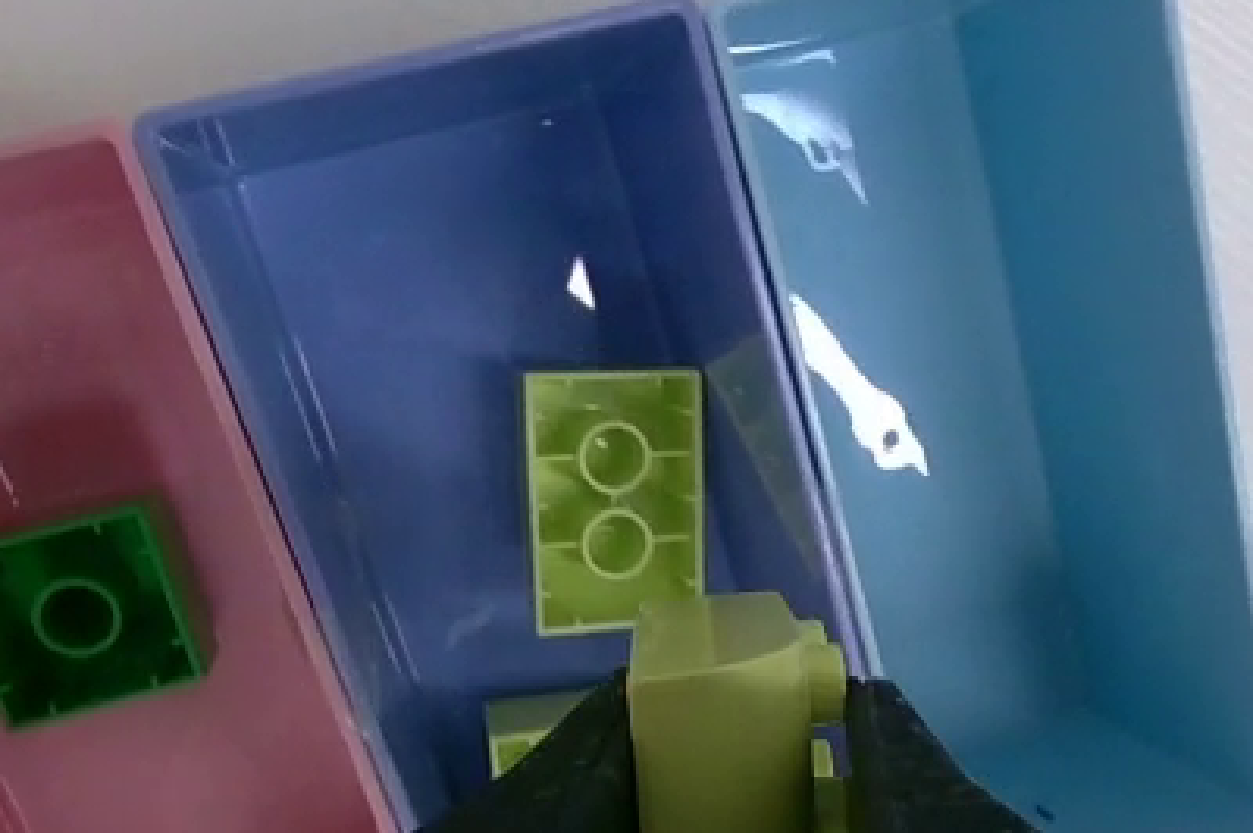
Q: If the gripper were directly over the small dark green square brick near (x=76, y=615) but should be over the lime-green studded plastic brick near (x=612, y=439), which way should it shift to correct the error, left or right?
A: Right
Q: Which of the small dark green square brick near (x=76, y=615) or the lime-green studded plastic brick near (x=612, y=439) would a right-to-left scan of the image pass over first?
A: The lime-green studded plastic brick
